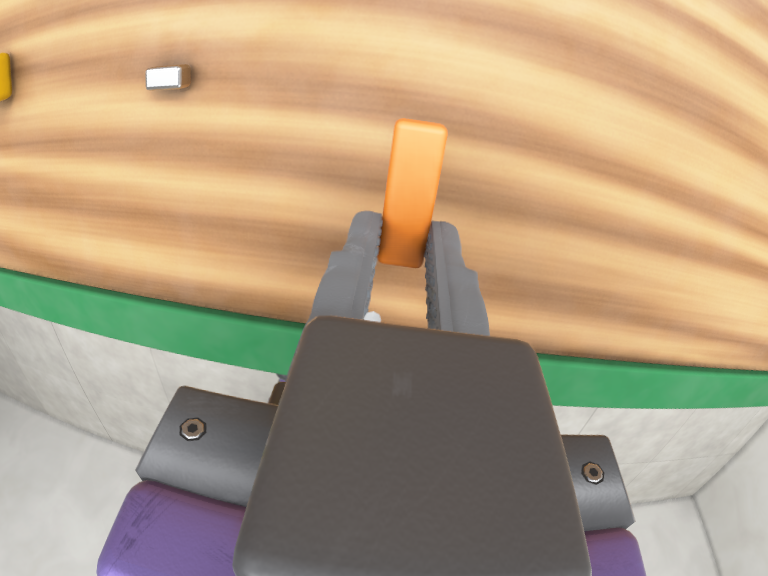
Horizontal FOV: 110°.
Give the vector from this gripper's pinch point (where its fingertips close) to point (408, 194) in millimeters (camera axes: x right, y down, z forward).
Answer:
(1, -13, -16)

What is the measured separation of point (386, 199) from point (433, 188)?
0.019 metres

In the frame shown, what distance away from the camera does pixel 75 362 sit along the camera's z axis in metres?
1.514

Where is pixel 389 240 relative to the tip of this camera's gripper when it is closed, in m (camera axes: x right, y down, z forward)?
(-0.006, 0.003, -0.004)

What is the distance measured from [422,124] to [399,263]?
59 millimetres

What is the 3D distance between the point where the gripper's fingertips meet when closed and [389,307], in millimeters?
109

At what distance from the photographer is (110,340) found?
1.390m

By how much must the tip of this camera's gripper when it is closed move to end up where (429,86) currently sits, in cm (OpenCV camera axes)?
(1.5, -8.2, 2.3)

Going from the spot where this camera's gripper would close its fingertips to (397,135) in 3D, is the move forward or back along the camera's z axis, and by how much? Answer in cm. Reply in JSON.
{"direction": "back", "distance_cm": 2.8}

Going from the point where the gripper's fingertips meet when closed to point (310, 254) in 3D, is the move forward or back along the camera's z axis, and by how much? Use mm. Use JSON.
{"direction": "forward", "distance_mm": 84}

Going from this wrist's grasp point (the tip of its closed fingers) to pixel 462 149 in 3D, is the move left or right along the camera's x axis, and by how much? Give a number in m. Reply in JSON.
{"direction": "right", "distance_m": 0.035}

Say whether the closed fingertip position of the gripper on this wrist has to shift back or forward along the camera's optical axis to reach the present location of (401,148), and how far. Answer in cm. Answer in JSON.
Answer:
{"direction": "back", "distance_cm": 2.6}

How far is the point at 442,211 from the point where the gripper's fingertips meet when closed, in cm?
7.0

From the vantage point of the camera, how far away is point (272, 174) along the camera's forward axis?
8.75 inches

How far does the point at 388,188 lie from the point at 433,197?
1.8 centimetres

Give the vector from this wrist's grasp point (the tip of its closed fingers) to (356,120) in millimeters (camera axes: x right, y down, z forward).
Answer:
(-23, -68, 36)

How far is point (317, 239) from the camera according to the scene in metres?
0.244

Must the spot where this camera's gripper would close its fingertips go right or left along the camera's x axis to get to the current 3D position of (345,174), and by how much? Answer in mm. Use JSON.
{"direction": "left", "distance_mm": 30}

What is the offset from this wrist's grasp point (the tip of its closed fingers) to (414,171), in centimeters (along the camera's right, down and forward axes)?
(0.3, -2.1, -2.1)

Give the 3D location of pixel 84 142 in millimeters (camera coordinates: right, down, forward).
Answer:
(-209, -102, 211)
